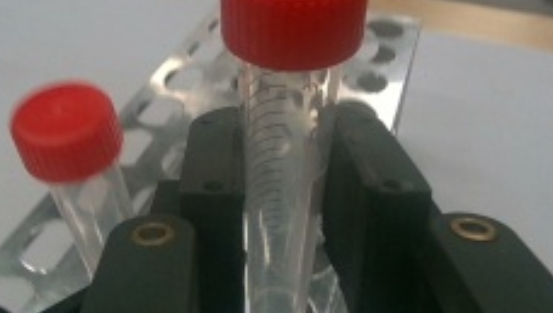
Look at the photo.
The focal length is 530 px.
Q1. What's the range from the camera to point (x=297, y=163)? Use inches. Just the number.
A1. 3.3

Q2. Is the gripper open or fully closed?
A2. It is partly open, with a clear tube between its jaws.

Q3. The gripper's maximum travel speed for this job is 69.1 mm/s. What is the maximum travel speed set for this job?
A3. 69.1 mm/s

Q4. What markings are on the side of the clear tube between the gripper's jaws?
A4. Dark graduation lines

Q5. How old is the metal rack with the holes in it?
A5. The photo can't show how old the rack is, so I can't tell.

